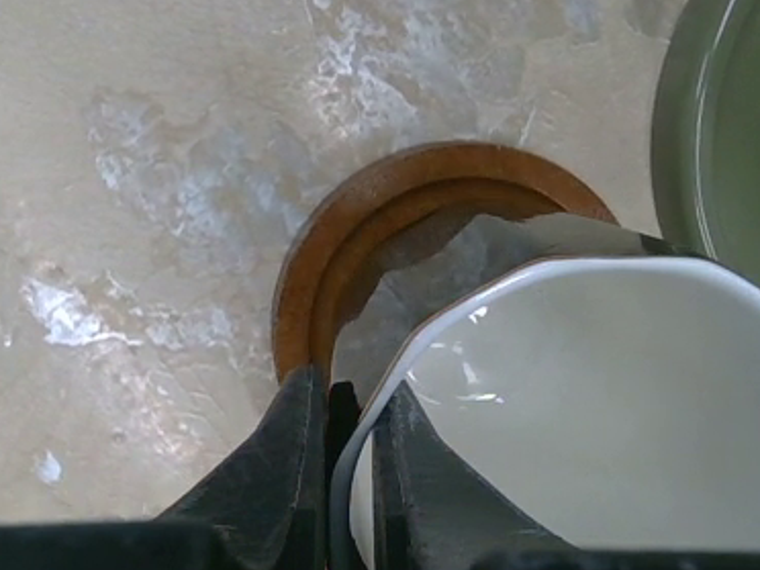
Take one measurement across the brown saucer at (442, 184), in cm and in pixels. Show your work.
Real size ≈ 8.7 cm
Edge pixels: (274, 308), (548, 163)
Size in pixels = √((548 − 274)² + (308 − 163)²) = 310 px
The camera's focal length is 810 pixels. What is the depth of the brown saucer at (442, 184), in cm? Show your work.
Depth = focal length × real size ÷ size in pixels = 810 × 8.7 ÷ 310 = 22.7 cm
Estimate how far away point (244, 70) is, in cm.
21.8
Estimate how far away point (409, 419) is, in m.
0.12
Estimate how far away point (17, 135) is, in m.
0.21
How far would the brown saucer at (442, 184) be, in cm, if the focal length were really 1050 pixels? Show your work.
Depth = focal length × real size ÷ size in pixels = 1050 × 8.7 ÷ 310 = 29.5 cm
